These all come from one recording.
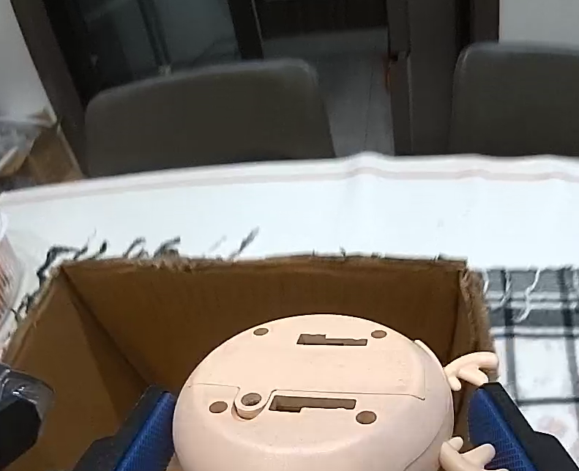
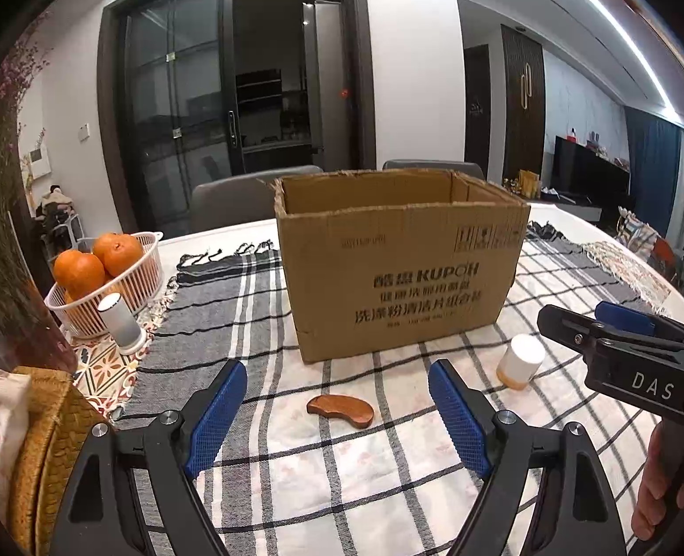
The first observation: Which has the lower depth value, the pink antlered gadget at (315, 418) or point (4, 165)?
The pink antlered gadget at (315, 418) sits closer.
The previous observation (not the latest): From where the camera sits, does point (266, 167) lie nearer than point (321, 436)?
No
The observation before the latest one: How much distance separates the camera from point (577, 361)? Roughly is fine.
285 millimeters.
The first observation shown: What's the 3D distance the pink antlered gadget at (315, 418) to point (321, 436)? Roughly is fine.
Estimated: 6 millimeters.
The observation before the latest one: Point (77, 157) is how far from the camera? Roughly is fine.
1701 millimeters.
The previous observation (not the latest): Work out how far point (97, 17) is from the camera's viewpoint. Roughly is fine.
Somewhere near 1395 millimeters.
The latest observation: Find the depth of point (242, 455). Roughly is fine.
172 millimeters or so.
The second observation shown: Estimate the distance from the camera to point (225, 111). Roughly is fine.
Approximately 1161 millimeters.
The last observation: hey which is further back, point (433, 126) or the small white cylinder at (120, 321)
Point (433, 126), by depth.
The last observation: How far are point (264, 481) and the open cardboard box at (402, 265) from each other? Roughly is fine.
Somewhere around 202 millimeters.
